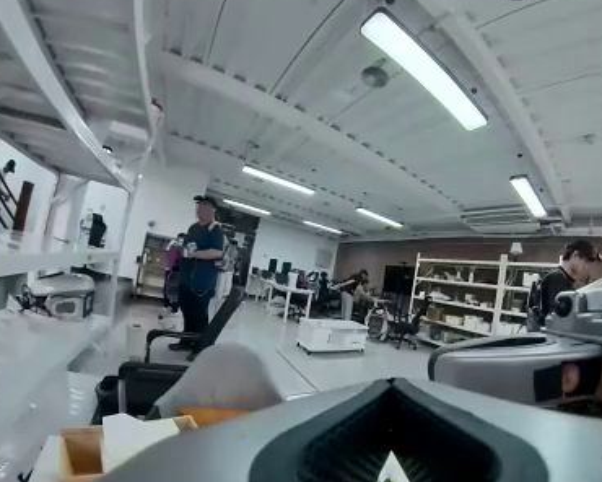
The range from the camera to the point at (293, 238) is 218.9 inches.
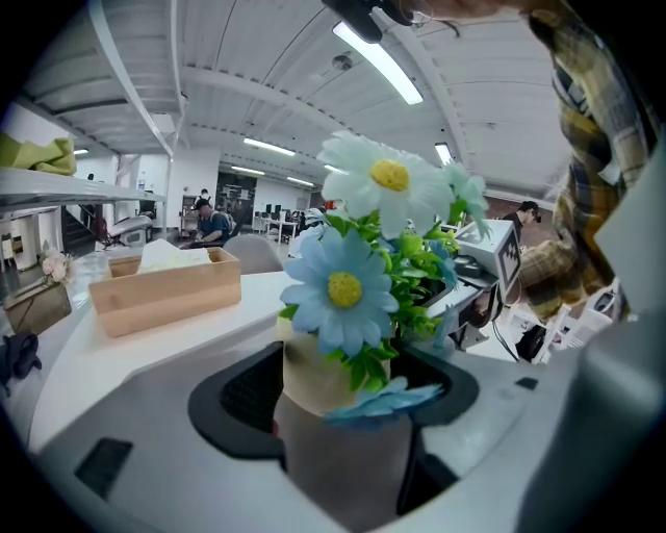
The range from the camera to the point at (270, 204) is 184.4 inches.
